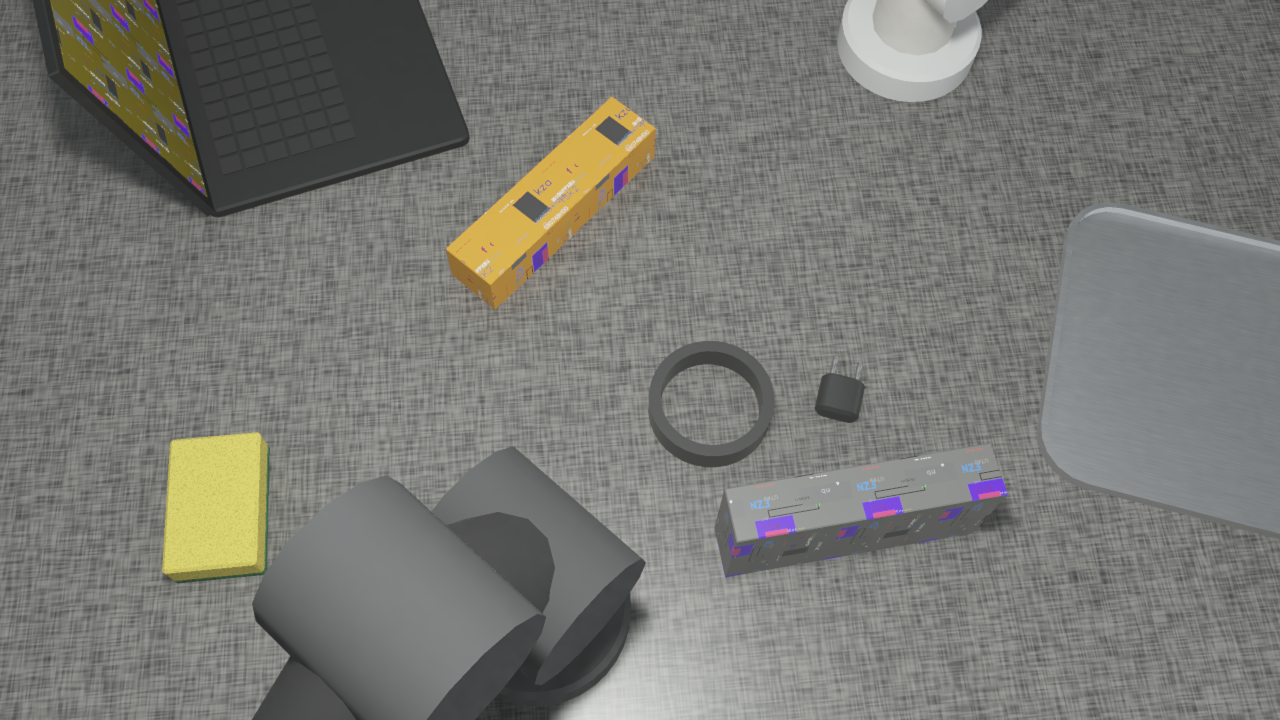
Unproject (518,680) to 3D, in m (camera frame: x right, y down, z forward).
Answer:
(-0.080, 0.211, 0.789)

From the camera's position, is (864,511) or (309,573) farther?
(864,511)

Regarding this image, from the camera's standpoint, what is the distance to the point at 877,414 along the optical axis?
2.995 feet

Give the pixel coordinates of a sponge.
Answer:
(217,508)

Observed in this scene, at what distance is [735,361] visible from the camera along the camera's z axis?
91.0 centimetres

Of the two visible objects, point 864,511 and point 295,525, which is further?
point 295,525

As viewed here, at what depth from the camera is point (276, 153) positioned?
3.238ft

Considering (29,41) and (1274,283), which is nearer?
(1274,283)

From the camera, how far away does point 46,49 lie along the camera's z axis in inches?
31.07

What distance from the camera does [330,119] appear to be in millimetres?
1002

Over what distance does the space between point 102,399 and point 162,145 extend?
19.8 cm

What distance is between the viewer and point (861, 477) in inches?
31.36

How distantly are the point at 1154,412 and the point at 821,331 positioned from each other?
10.22 inches

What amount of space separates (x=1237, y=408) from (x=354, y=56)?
77.4cm

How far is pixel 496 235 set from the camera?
92.4 centimetres

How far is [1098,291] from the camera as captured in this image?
95.9cm

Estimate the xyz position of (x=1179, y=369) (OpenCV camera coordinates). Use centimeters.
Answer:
(42.0, 0.7, 93.1)

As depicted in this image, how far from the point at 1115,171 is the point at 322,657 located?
2.536 feet
